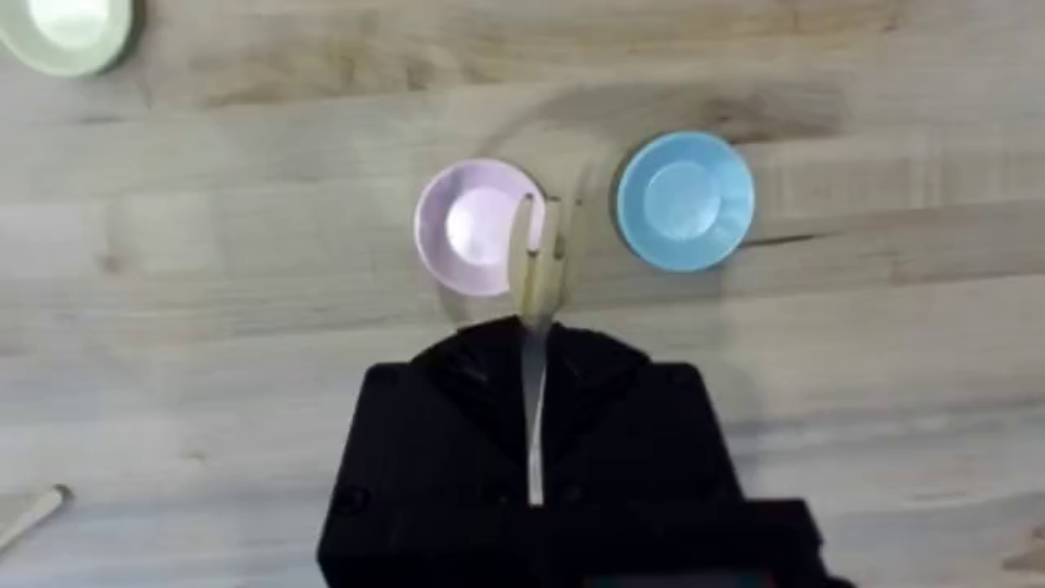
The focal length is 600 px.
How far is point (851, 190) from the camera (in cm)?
35.4
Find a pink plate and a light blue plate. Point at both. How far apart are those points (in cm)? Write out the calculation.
Pink plate: at (477, 190), depth ≈ 34.7 cm
Light blue plate: at (688, 185), depth ≈ 34.6 cm
Gap across the image ≈ 12.2 cm
Depth gap = 34.7 - 34.6 = 0.1 cm
Total distance = √(gap across the image² + depth gap²) = √(12.2² + 0.1²) = 12.2 cm
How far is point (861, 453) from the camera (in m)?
0.379
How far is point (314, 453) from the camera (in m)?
0.381
